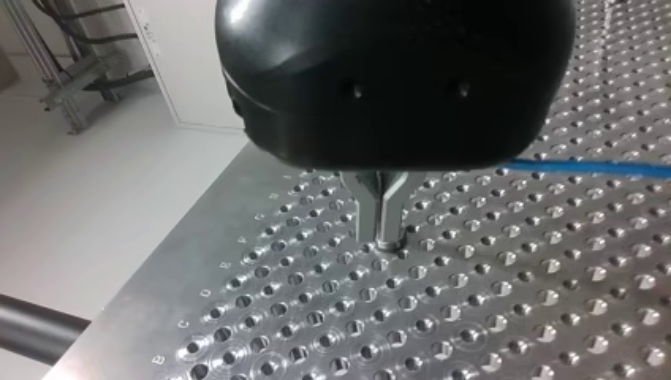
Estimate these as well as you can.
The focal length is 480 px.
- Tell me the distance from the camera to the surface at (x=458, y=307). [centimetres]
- 22.6 centimeters
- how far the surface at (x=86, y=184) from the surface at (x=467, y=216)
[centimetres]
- 162.0 centimeters
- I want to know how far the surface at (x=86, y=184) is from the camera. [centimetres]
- 160.7 centimeters
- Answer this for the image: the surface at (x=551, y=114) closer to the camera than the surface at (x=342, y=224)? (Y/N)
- N
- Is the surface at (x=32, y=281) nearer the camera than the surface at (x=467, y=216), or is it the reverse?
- the surface at (x=467, y=216)
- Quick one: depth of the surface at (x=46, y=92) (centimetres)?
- 206.4 centimeters
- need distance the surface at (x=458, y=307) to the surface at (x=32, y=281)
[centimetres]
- 140.3 centimeters
